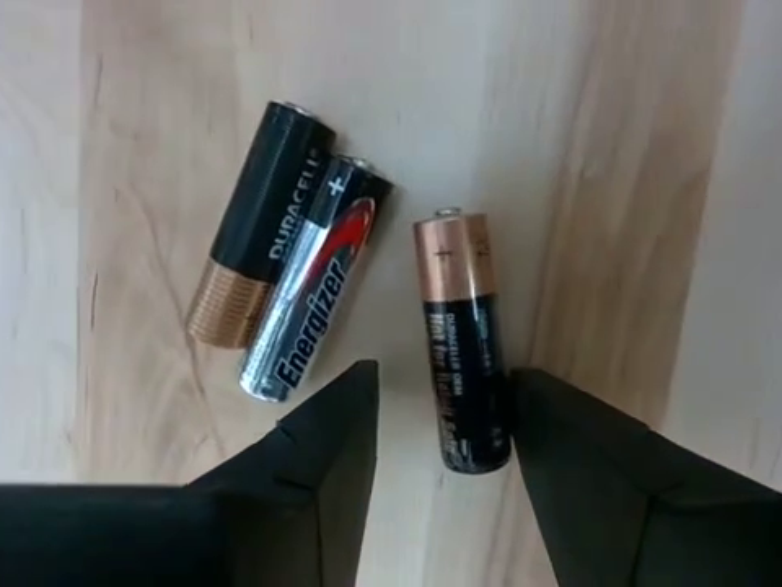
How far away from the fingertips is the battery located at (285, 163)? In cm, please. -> 5.6 centimeters.
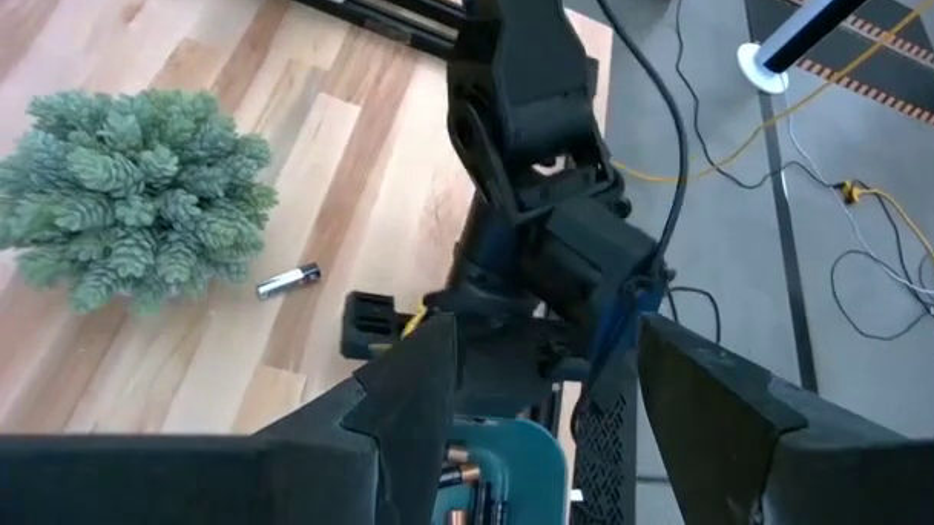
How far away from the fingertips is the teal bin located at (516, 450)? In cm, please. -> 29.3 centimeters.
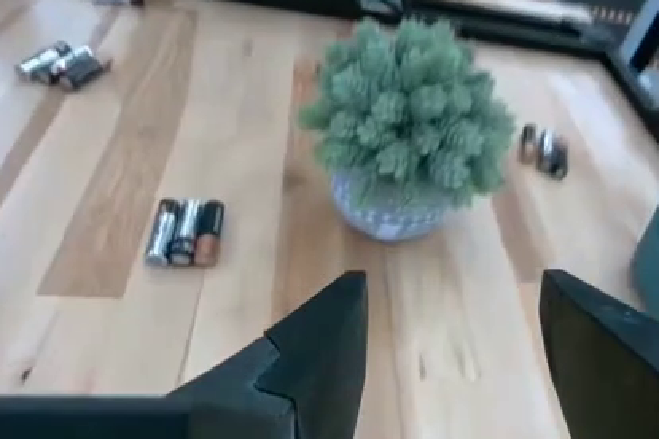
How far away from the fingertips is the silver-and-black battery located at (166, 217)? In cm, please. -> 28.6 centimeters.
